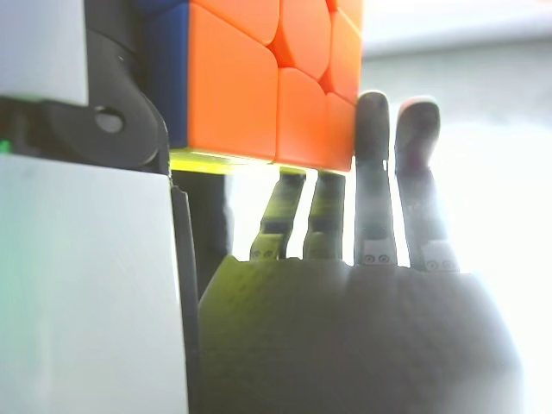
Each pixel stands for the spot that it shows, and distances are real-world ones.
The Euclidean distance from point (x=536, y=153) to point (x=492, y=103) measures 3.2 inches.
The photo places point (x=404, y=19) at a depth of 13.7 inches.
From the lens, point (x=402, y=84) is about 15.2 inches away.
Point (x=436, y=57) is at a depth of 14.5 inches.
